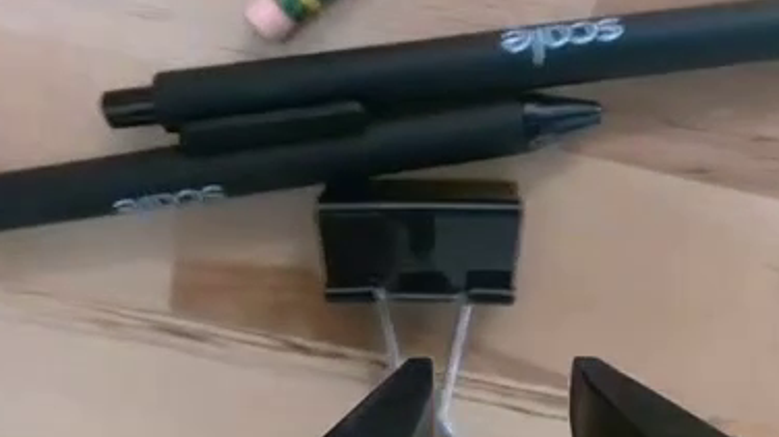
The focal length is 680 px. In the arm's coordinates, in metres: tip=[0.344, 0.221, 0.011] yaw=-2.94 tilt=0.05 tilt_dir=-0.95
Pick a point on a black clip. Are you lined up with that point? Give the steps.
Black clip: at (417, 239)
Where the gripper would land: (506, 337)
Gap right in the picture ≈ -0.016 m
Gap up in the picture ≈ 0.022 m
Picture right, in the arm's axes = (cos(yaw), sin(yaw)) = (cos(-2.94), sin(-2.94)) = (-0.980, -0.200)
Picture up, in the arm's axes = (-sin(yaw), cos(yaw)) = (0.200, -0.980)
Move = gap right × picture right + gap up × picture up = -0.016 × (-0.980, -0.200) + 0.022 × (0.200, -0.980) = (0.020, -0.018) m
Target = tip + move = (0.344, 0.221) + (0.020, -0.018) = (0.364, 0.203) m
Distance to move = √(0.020² + (-0.018)²) = 0.027 m
Lined up (within 0.02 m)? 0.027 ≥ 0.02, so no
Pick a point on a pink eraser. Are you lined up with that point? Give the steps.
Pink eraser: at (270, 17)
Where the gripper would land: (506, 337)
Gap right in the picture ≈ -0.039 m
Gap up in the picture ≈ 0.057 m
Picture right, in the arm's axes = (cos(yaw), sin(yaw)) = (cos(-2.94), sin(-2.94)) = (-0.980, -0.200)
Picture up, in the arm's axes = (-sin(yaw), cos(yaw)) = (0.200, -0.980)
Move = gap right × picture right + gap up × picture up = -0.039 × (-0.980, -0.200) + 0.057 × (0.200, -0.980) = (0.050, -0.048) m
Target = tip + move = (0.344, 0.221) + (0.050, -0.048) = (0.394, 0.173) m
Distance to move = √(0.050² + (-0.048)²) = 0.069 m
Lined up (within 0.02 m)? 0.069 ≥ 0.02, so no
